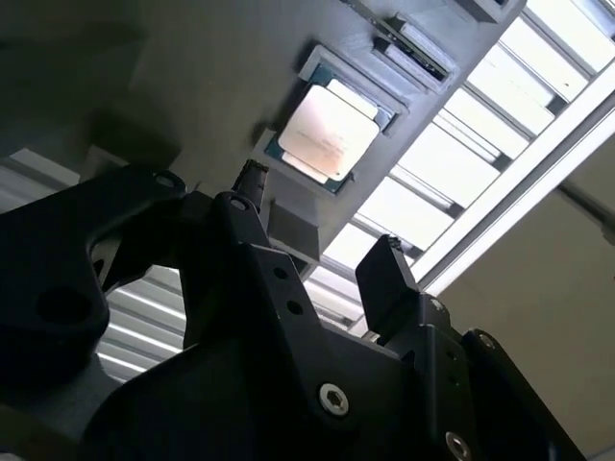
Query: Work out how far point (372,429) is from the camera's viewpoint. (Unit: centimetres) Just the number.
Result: 6.8
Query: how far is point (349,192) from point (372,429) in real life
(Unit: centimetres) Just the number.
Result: 16.9
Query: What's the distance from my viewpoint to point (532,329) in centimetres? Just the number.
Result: 147.7
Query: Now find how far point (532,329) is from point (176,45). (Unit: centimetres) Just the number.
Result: 167.6
